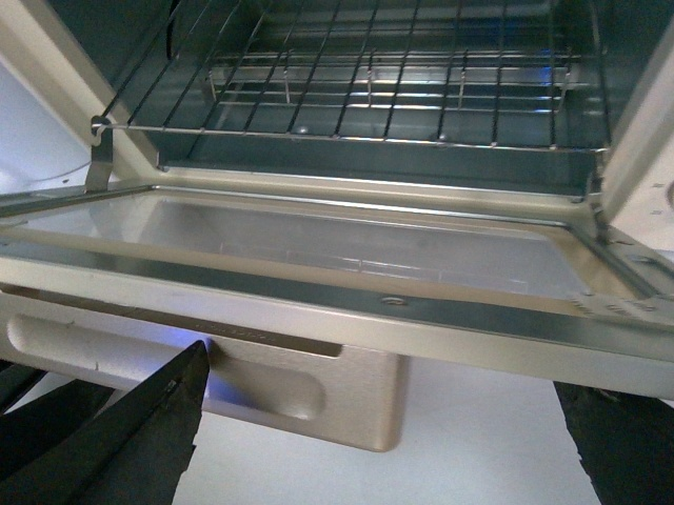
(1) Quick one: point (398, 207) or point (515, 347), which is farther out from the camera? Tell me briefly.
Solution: Probably point (398, 207).
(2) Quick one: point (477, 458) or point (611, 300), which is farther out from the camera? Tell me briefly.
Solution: Probably point (477, 458).
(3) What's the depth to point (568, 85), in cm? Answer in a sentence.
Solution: The depth is 26.3 cm.
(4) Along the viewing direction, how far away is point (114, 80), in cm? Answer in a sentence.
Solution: I'd say 24.3 cm.
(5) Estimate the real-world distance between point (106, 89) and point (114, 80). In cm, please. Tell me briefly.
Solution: Best guess: 1.0 cm.
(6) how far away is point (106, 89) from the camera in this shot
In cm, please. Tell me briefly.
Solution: Depth: 23.7 cm.
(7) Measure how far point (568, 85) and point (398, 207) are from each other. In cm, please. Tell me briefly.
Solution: approx 13.9 cm
